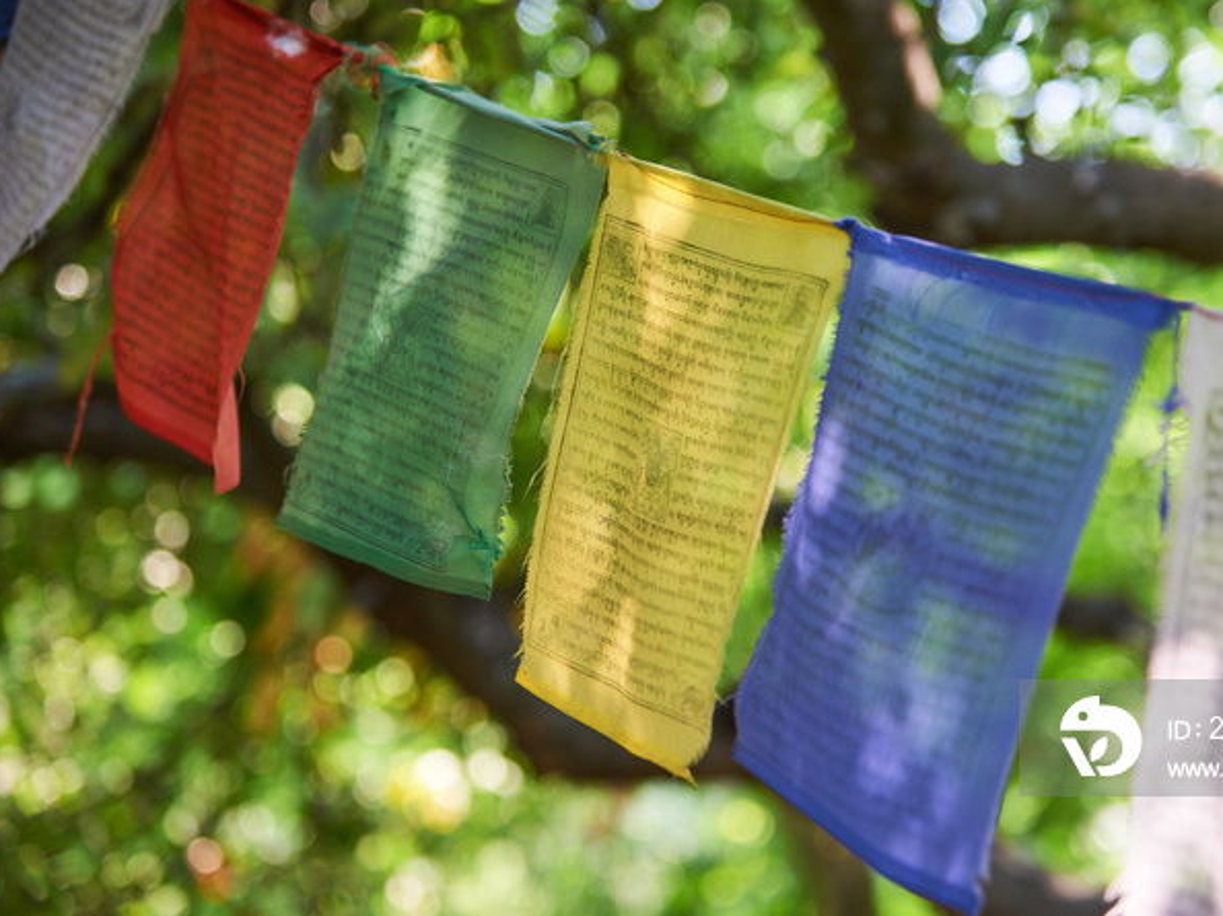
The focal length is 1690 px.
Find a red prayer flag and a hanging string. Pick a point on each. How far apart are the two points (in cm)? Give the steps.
Red prayer flag: at (211, 223), depth ≈ 78.9 cm
Hanging string: at (85, 400), depth ≈ 82.4 cm
Difference across the image ≈ 10.9 cm
Depth difference = 82.4 − 78.9 = 3.5 cm
Straight-line distance = √(difference across the image² + depth difference²) = √(10.9² + 3.5²) = 11.4 cm
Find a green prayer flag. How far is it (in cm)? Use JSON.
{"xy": [439, 330], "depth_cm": 71.6}
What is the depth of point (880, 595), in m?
0.62
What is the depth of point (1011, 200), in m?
1.02
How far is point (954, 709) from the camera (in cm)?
60.7
